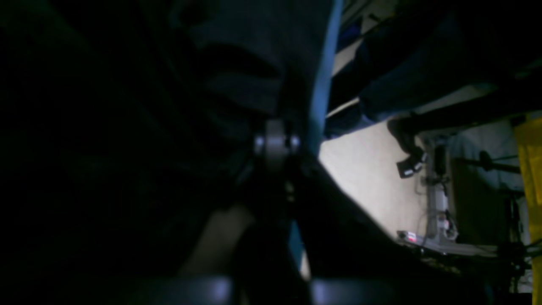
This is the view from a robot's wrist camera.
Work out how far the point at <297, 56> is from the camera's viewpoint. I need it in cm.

~19.6 centimetres

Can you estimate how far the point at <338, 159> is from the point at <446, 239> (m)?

~1.018 metres

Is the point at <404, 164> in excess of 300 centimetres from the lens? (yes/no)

No

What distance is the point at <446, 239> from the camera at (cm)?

~156.6 centimetres

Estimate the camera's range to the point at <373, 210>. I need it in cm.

~138.8 centimetres

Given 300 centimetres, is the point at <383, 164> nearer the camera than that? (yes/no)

Yes

